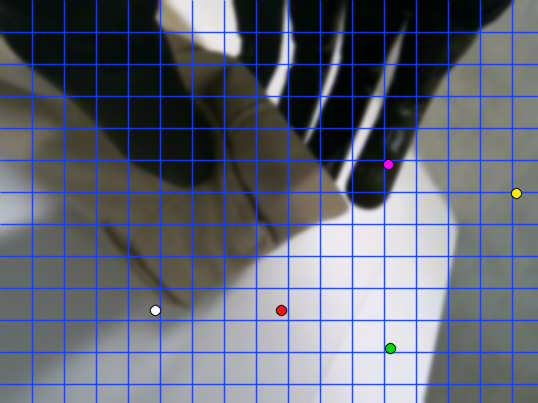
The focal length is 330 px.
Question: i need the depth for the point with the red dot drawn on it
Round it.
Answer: 11 inches

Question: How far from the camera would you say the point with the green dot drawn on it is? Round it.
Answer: 14 inches

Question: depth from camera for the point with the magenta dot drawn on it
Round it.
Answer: 5 inches

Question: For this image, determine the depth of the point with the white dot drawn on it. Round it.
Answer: 8 inches

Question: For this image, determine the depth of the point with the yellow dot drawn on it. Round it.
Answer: 24 inches

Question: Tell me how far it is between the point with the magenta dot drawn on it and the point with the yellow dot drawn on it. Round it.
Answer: 26 inches

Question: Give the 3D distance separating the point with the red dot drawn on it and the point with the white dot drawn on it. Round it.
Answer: 4 inches

